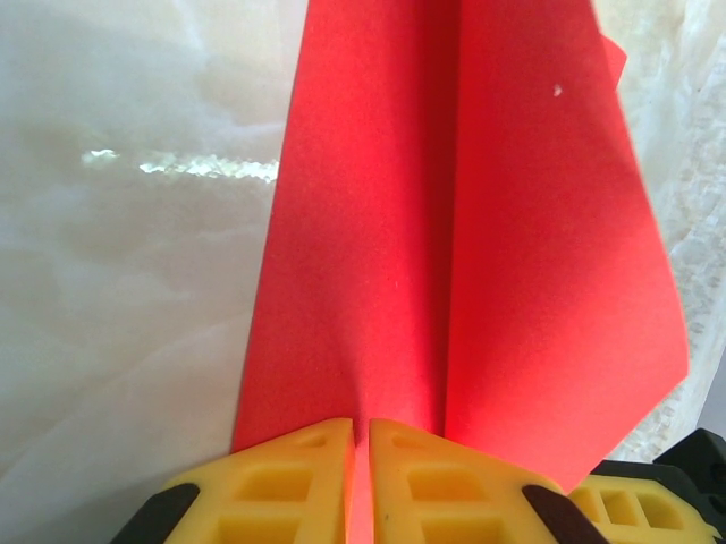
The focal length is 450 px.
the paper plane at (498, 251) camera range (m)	0.10
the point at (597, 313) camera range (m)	0.10
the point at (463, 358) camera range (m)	0.11
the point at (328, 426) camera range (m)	0.08
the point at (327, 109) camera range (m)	0.07
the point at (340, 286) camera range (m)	0.08
